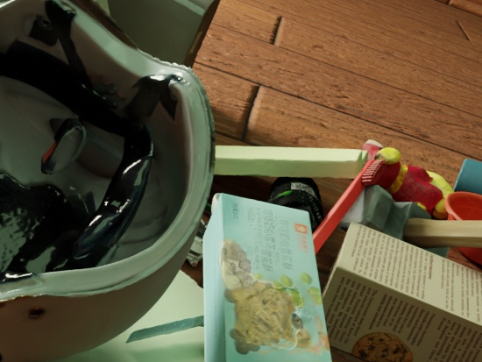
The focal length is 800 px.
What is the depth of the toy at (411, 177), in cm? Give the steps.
Endpoints: (362, 146), (453, 191)
Real size ~ 12.1 cm
Size in pixels = sqrt((453 - 362)**2 + (191 - 146)**2) = 102 px
Distance = focal length * real size / size in pixels = 800 * 12.1 / 102 = 94.9 cm
